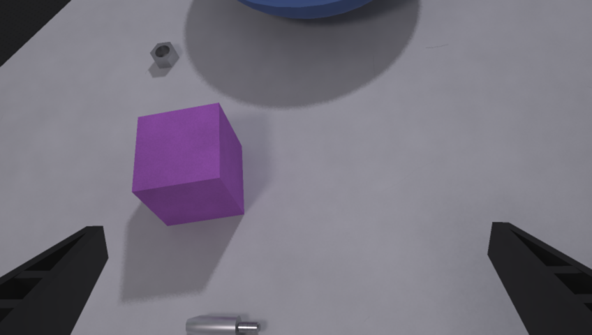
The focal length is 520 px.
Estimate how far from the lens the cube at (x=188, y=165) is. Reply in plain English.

Around 0.263 meters.

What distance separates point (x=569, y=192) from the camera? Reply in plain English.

Its depth is about 0.268 meters.

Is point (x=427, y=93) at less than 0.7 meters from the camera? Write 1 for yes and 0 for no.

1

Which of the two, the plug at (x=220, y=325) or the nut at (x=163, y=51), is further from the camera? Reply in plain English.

I'd go with the nut.

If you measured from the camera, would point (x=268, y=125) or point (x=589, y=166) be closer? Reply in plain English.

Closer: point (x=589, y=166)

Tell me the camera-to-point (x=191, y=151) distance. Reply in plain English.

I'd say 0.267 meters.

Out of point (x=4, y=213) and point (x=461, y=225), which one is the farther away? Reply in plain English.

That's point (x=4, y=213).

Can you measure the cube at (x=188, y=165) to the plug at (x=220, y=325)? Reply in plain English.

Approximately 0.081 meters.

